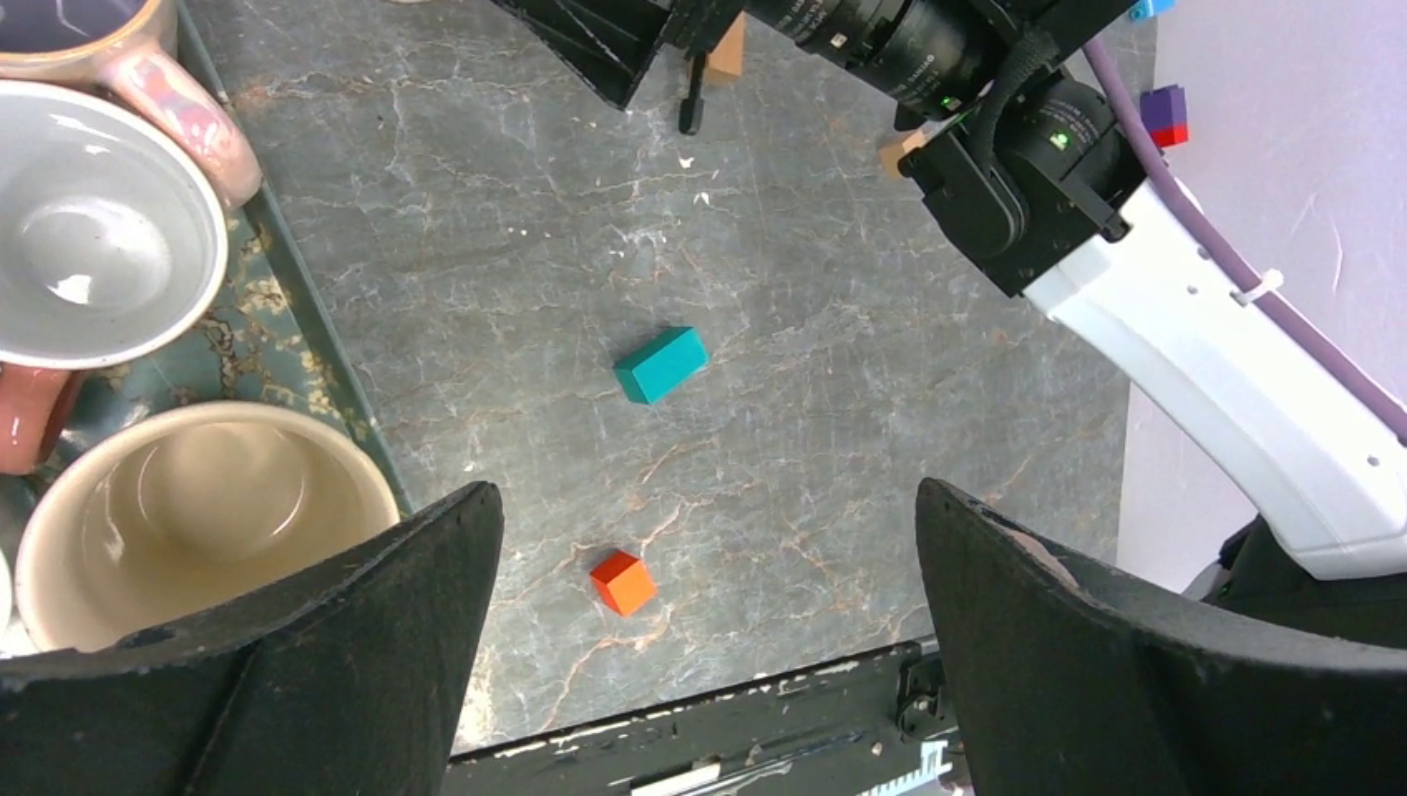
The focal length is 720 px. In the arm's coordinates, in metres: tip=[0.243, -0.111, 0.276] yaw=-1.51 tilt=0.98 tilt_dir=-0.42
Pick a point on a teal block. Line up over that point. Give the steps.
Teal block: at (652, 372)
Where the gripper would land: (415, 415)
Gap right in the picture ≈ 0.127 m
Gap up in the picture ≈ 0.020 m
Picture right, in the arm's axes = (cos(yaw), sin(yaw)) = (cos(-1.51), sin(-1.51)) = (0.061, -0.998)
Picture up, in the arm's axes = (-sin(yaw), cos(yaw)) = (0.998, 0.061)
Move = gap right × picture right + gap up × picture up = 0.127 × (0.061, -0.998) + 0.020 × (0.998, 0.061) = (0.028, -0.126) m
Target = tip + move = (0.243, -0.111) + (0.028, -0.126) = (0.271, -0.237) m
Distance to move = √(0.028² + (-0.126)²) = 0.129 m
Lined up before moving (within 0.02 m)? 0.129 ≥ 0.02, so no
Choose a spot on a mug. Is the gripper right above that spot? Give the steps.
Mug: at (115, 239)
Where the gripper would land: (415, 415)
Gap right in the picture ≈ -0.116 m
Gap up in the picture ≈ 0.078 m
Picture right, in the arm's axes = (cos(yaw), sin(yaw)) = (cos(-1.51), sin(-1.51)) = (0.061, -0.998)
Picture up, in the arm's axes = (-sin(yaw), cos(yaw)) = (0.998, 0.061)
Move = gap right × picture right + gap up × picture up = -0.116 × (0.061, -0.998) + 0.078 × (0.998, 0.061) = (0.071, 0.121) m
Target = tip + move = (0.243, -0.111) + (0.071, 0.121) = (0.314, 0.010) m
Distance to move = √(0.071² + 0.121²) = 0.140 m
Lined up (within 0.02 m)? 0.140 ≥ 0.02, so no
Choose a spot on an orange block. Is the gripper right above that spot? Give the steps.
Orange block: at (623, 581)
Where the gripper would land: (415, 415)
Gap right in the picture ≈ 0.107 m
Gap up in the picture ≈ -0.101 m
Picture right, in the arm's axes = (cos(yaw), sin(yaw)) = (cos(-1.51), sin(-1.51)) = (0.061, -0.998)
Picture up, in the arm's axes = (-sin(yaw), cos(yaw)) = (0.998, 0.061)
Move = gap right × picture right + gap up × picture up = 0.107 × (0.061, -0.998) + (-0.101) × (0.998, 0.061) = (-0.094, -0.113) m
Target = tip + move = (0.243, -0.111) + (-0.094, -0.113) = (0.149, -0.224) m
Distance to move = √((-0.094)² + (-0.113)²) = 0.147 m
Lined up (within 0.02 m)? 0.147 ≥ 0.02, so no
